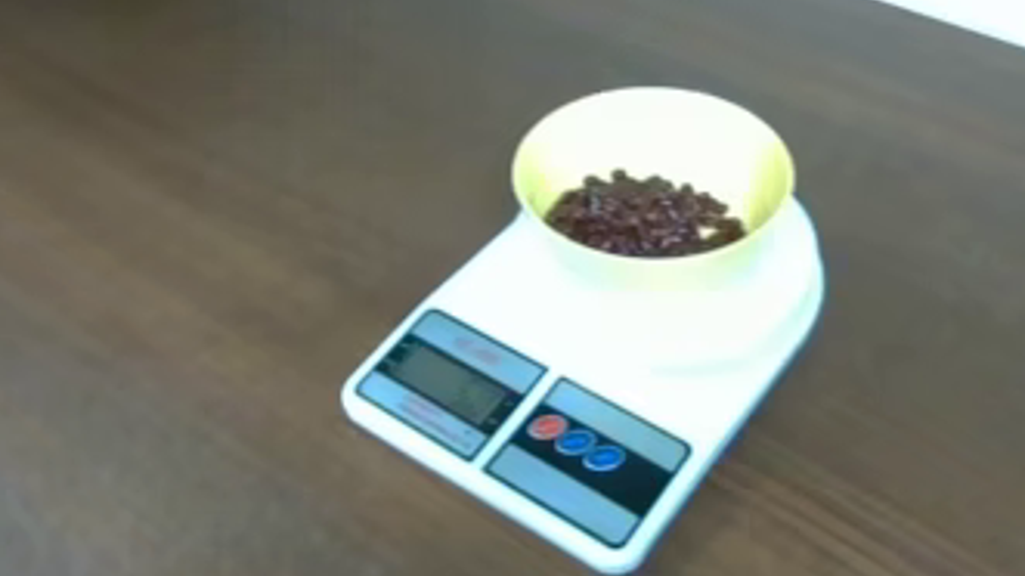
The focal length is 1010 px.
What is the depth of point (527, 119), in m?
0.608
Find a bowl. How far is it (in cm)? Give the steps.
Location: (645, 131)
Edges: (515, 188), (791, 188)
Apparent size = 791 - 515 = 276 px
Real size ≈ 12.0 cm
Distance = focal length * real size / apparent size = 1010 * 12.0 / 276 = 43.9 cm
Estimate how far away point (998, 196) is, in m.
0.560
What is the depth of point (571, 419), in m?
0.425
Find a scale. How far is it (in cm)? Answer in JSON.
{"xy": [571, 388], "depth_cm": 43.4}
